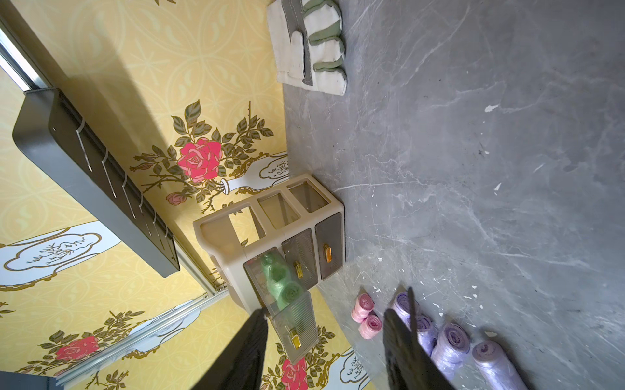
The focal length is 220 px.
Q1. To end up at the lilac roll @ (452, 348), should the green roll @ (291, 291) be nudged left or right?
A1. Right.

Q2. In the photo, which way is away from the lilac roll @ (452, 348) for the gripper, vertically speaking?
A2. Up.

